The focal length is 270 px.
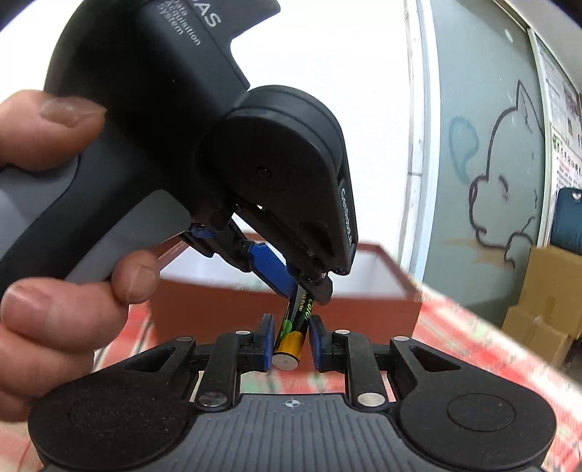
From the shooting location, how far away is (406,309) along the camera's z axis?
0.228 metres

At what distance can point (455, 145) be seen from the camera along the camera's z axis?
80.1cm

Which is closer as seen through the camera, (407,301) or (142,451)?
(142,451)

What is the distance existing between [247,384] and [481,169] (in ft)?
3.533

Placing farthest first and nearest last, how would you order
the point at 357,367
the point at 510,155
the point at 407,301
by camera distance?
the point at 510,155
the point at 407,301
the point at 357,367

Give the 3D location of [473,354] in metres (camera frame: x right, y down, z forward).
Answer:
(0.226, 0.131, 0.274)

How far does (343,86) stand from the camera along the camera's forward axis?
685 mm

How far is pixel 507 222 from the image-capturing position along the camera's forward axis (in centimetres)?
92.5

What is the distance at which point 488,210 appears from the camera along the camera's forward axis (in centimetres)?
89.1

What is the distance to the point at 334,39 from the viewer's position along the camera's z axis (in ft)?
2.078

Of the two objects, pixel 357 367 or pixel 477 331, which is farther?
pixel 477 331

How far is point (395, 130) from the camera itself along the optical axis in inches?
29.70

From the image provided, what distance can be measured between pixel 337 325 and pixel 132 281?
0.617 feet

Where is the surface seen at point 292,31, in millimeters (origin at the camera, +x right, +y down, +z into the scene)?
(-14, -659, 601)

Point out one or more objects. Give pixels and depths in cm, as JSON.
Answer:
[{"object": "cartoon mural", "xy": [498, 196], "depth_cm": 88.2}]

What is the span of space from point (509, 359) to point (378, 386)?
0.344m

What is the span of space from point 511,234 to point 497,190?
240 mm

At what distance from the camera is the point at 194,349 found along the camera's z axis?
0.272 feet
